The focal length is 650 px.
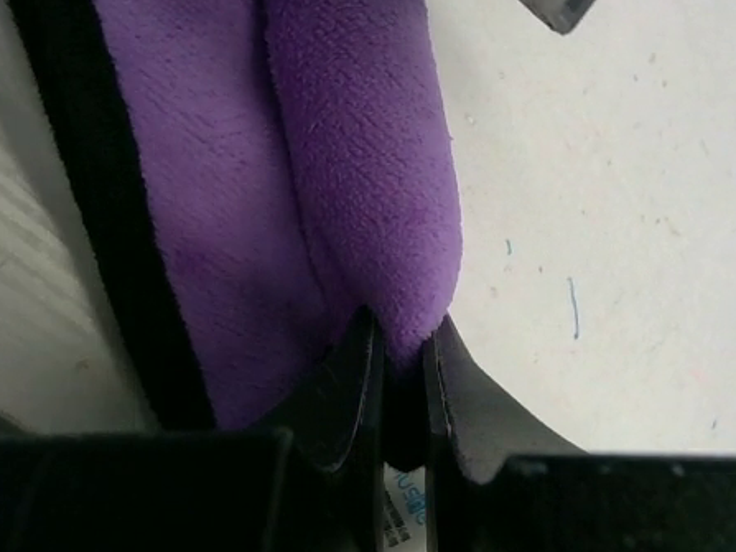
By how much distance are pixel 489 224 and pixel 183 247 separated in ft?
0.364

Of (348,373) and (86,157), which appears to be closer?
(348,373)

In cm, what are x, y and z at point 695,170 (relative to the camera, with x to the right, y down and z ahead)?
(16.6, -5.3, 31.5)

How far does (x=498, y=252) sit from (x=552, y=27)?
3.50 inches

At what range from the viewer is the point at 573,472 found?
33mm

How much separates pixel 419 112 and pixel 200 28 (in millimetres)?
54

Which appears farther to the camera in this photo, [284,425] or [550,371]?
[550,371]

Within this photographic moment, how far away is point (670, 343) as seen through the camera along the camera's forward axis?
29.5cm

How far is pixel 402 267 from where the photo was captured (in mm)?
131

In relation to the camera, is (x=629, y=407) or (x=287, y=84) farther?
(x=629, y=407)

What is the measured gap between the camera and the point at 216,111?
0.489 feet

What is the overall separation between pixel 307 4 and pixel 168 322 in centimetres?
7.5

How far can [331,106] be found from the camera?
137mm

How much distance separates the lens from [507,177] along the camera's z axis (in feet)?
0.742

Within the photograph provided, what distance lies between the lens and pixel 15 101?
0.134 meters

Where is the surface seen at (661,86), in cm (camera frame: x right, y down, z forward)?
(14.0, -9.0, 29.6)

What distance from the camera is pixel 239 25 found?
0.150 metres

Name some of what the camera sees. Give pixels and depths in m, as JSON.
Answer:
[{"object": "purple towel", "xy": [349, 106], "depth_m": 0.136}]
